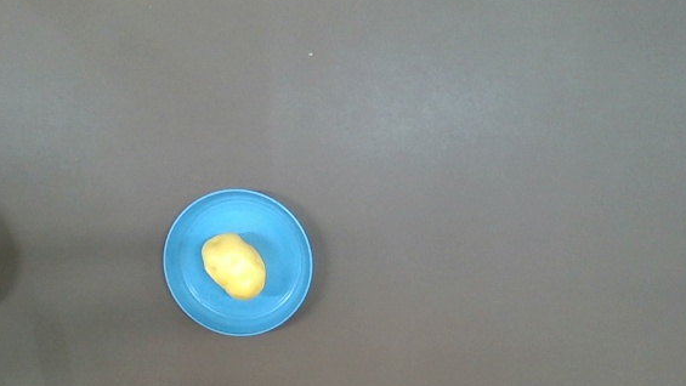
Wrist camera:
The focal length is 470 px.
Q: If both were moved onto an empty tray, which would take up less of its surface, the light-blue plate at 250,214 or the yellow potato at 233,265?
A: the yellow potato
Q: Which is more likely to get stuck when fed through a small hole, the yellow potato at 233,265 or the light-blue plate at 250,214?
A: the light-blue plate
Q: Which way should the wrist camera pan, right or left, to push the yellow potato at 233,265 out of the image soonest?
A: right
